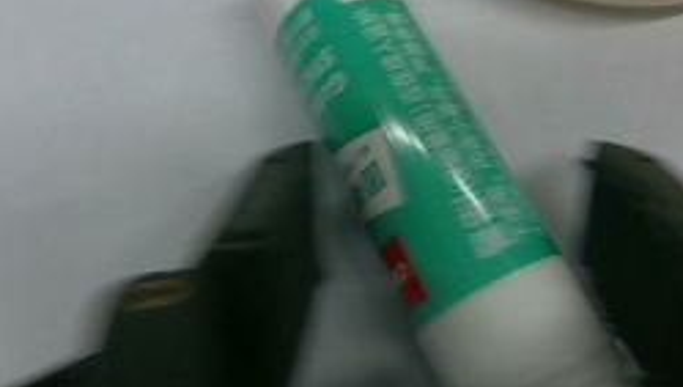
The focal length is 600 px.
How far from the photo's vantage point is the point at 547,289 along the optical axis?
85mm

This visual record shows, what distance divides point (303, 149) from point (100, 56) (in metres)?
0.063

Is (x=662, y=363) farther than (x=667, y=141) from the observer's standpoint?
No

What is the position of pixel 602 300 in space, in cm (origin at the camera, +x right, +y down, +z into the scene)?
(3.8, 1.6, 8.4)

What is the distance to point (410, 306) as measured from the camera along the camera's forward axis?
92 millimetres

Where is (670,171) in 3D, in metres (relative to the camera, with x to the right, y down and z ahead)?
(0.046, -0.003, 0.079)

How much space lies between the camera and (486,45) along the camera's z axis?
0.398ft

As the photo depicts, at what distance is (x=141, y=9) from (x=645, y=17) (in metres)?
0.109

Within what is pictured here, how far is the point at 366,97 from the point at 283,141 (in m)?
0.028

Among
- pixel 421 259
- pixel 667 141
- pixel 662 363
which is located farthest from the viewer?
pixel 667 141

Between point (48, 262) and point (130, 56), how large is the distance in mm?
45

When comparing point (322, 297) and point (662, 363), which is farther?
point (322, 297)

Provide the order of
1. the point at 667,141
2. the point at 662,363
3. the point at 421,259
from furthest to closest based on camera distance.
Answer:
1. the point at 667,141
2. the point at 421,259
3. the point at 662,363

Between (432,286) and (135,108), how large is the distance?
73 millimetres

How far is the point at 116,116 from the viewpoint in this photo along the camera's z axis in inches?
4.88

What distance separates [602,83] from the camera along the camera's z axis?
0.115 meters

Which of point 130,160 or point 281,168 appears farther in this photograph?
point 130,160

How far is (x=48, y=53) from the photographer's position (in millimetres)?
131

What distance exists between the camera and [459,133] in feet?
0.301

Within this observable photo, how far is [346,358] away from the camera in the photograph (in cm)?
10.3

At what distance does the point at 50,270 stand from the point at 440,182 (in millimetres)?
74

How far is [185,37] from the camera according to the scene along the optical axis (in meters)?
0.129

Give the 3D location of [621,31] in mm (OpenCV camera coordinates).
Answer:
(59, -34, 119)
